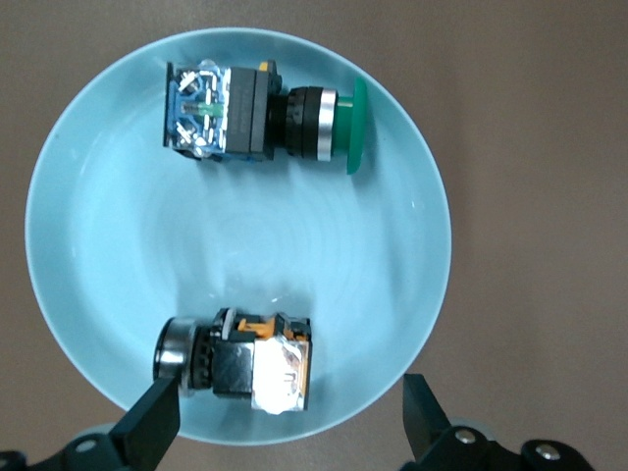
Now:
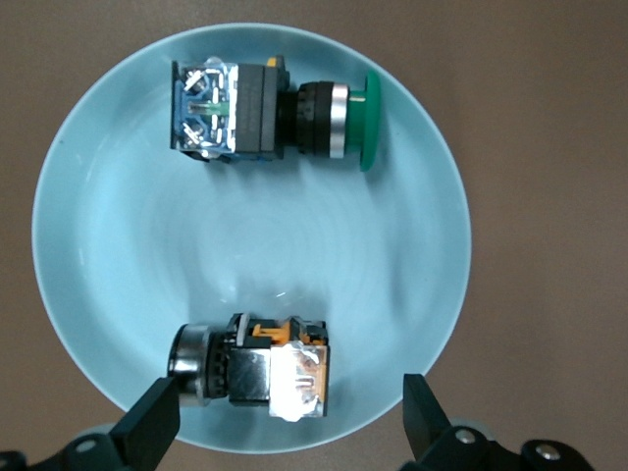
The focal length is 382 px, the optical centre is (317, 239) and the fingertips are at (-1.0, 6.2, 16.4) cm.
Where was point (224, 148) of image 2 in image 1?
[215, 148]
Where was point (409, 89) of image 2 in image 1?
[397, 96]
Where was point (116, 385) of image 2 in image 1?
[103, 375]
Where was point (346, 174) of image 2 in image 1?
[334, 176]
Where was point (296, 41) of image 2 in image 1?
[288, 47]
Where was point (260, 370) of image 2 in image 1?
[244, 363]
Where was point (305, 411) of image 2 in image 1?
[287, 404]
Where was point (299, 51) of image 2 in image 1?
[291, 56]
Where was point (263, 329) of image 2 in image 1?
[248, 323]
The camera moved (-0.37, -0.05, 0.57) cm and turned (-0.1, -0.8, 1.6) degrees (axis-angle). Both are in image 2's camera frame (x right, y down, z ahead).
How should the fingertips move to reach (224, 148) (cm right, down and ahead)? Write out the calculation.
Match in image 1: (215, 148)
Lens distortion: small
With the camera's turn undone = (215, 148) rotated by (0.1, 0.8, -1.6) degrees = (218, 150)
Shift in x = 218 − 224 = -6 px, too small to triangulate
Depth by eye ≈ 14.6 cm
Right of the camera = (x − centre x) × depth ÷ focal length = (224 − 317) × 14.6 ÷ 382 = -3.6 cm
Down from the camera = (y − centre y) × depth ÷ focal length = (148 − 239) × 14.6 ÷ 382 = -3.5 cm
From the fingertips = (right, down, depth) − fingertips = (-3.6, -3.5, 14.6) − (-1.0, 6.2, 16.4) = (-2.6, -9.7, -1.8) cm
Would the fingertips close on that exact spot? no
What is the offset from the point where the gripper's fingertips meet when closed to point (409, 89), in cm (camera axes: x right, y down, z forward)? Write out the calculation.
Match in image 1: (397, 96)
Lens distortion: small, but the parallax is too slight for a reliable depth
Depth by eye ≈ 16.9 cm
Right of the camera = (x − centre x) × depth ÷ focal length = (409 − 317) × 16.9 ÷ 382 = 4.1 cm
Down from the camera = (y − centre y) × depth ÷ focal length = (89 − 239) × 16.9 ÷ 382 = -6.6 cm
From the fingertips = (right, down, depth) − fingertips = (4.1, -6.6, 16.9) − (-1.0, 6.2, 16.4) = (5.1, -12.8, 0.5) cm
Would the fingertips close on that exact spot? no
